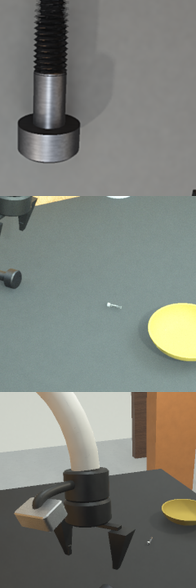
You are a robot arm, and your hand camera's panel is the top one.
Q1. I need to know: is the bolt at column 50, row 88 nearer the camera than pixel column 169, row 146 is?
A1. Yes

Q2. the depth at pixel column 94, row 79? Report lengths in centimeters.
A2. Roughly 20.8 centimeters

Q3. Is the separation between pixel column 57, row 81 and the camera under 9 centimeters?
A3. No

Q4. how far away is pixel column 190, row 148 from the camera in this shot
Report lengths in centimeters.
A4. Roughly 22.0 centimeters

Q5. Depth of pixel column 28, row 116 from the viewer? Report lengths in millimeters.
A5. Roughly 204 millimeters

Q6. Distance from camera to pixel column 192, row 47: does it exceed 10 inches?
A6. No

